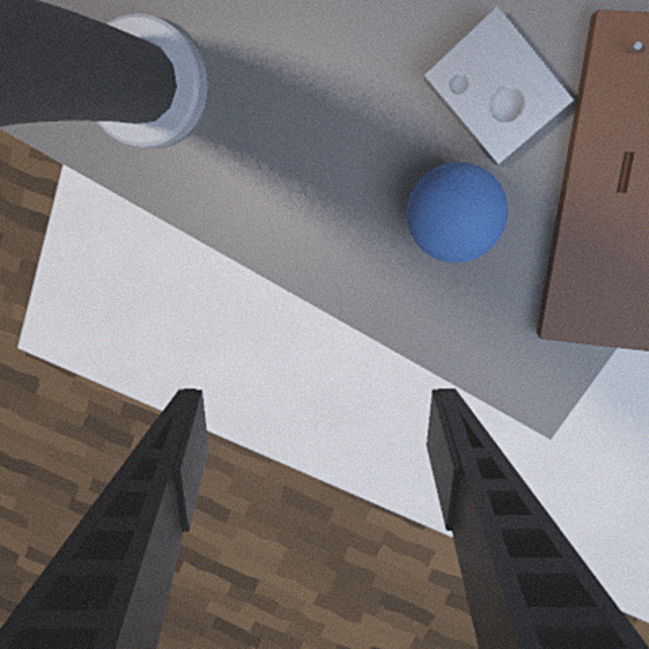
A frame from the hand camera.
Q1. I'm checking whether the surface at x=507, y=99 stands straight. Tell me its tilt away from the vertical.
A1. 90 degrees.

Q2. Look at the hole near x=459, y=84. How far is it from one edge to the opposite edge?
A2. 1.3 cm.

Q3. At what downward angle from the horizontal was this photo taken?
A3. 73 degrees.

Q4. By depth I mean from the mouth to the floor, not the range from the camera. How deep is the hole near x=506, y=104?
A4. 1.1 cm.

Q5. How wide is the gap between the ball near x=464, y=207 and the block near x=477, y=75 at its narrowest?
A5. 0.7 cm.

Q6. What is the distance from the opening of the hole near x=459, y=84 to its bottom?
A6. 0.9 cm.

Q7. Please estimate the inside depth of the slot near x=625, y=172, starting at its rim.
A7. 0.9 cm.

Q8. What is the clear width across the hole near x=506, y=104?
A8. 2.3 cm.

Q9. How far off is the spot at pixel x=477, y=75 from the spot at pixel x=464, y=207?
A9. 9.0 cm.

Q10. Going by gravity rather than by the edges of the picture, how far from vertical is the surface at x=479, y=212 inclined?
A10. 67 degrees.

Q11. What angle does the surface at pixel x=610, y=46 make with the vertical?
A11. 90 degrees.

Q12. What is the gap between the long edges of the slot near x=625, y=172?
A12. 0.7 cm.

